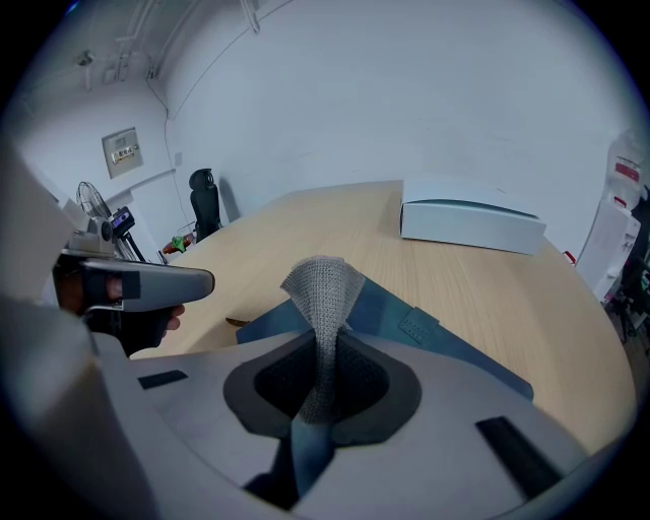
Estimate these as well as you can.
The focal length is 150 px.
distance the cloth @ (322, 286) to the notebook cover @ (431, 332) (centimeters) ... 9
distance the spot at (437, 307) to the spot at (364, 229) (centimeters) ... 20
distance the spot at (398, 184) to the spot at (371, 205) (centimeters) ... 33
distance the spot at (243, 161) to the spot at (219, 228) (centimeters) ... 70
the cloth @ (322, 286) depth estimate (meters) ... 0.10
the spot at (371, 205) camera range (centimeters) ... 42
